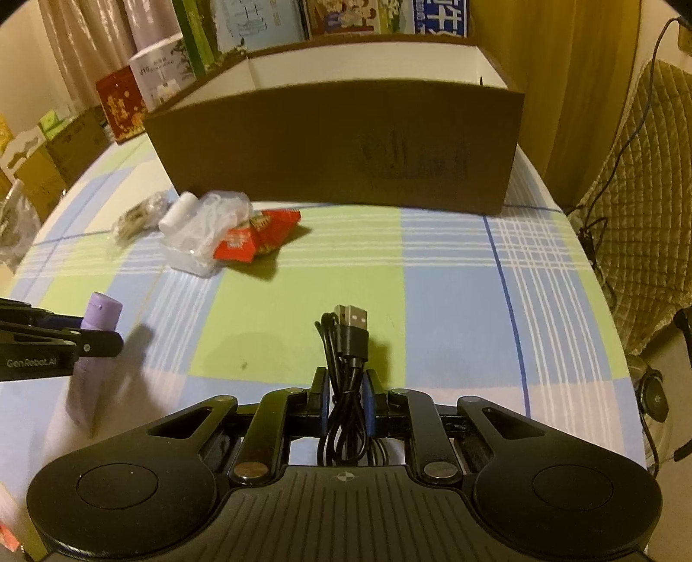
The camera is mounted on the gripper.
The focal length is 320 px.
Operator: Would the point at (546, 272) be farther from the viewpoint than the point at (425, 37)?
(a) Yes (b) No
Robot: b
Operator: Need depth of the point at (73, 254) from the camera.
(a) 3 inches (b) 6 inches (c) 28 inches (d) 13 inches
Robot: d
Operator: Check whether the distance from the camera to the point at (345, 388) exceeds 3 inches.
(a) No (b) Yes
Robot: b
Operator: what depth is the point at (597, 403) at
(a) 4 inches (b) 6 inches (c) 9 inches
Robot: b
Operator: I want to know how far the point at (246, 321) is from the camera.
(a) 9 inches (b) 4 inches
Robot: a
